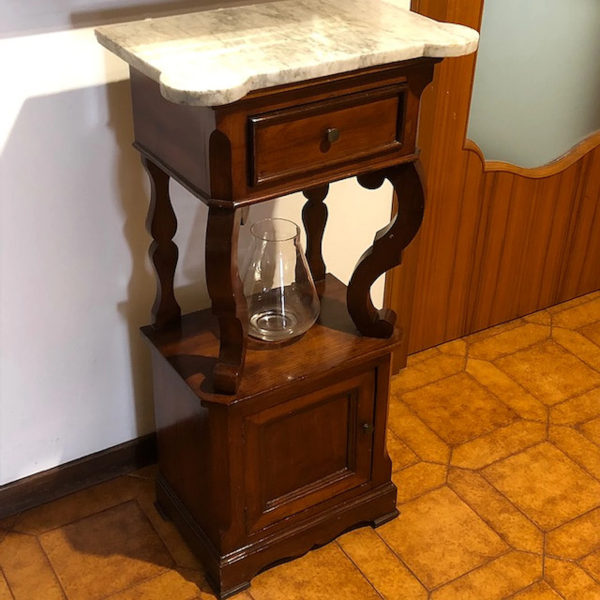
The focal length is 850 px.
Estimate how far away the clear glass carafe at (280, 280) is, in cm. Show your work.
Edges: (272, 217), (286, 341)
Physical span: about 26.4 cm
Span in pixels = sqrt((286 - 272)^2 + (341 - 217)^2) = 125 px
Depth = focal length * physical span / span in pixels = 850 * 26.4 / 125 = 179.5 cm
